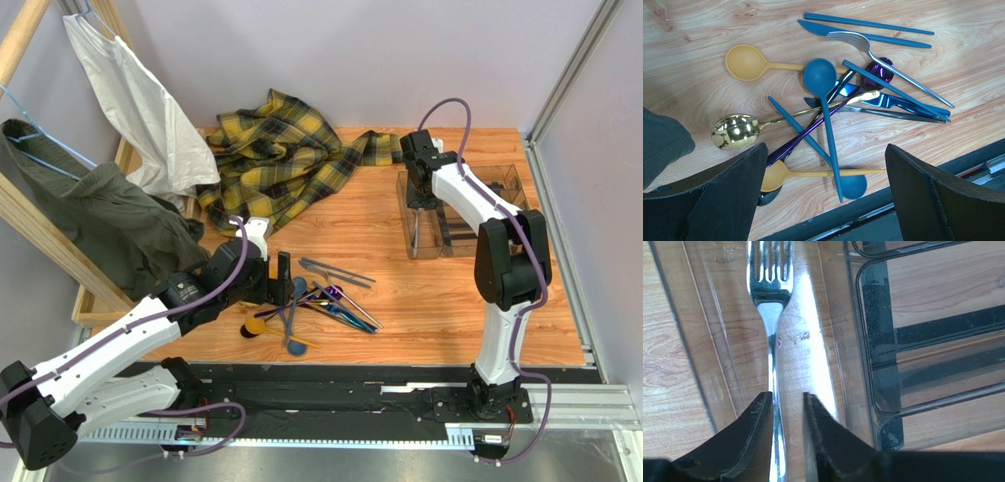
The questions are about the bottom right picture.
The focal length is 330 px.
Query: how far forward must the claw go to be level with the silver metal fork near (770,277)
(in centimeters)
Result: 7.8
Query: lateral delta fingertips to the silver metal fork near (770,277)
(in centimeters)
Result: left: 1.0
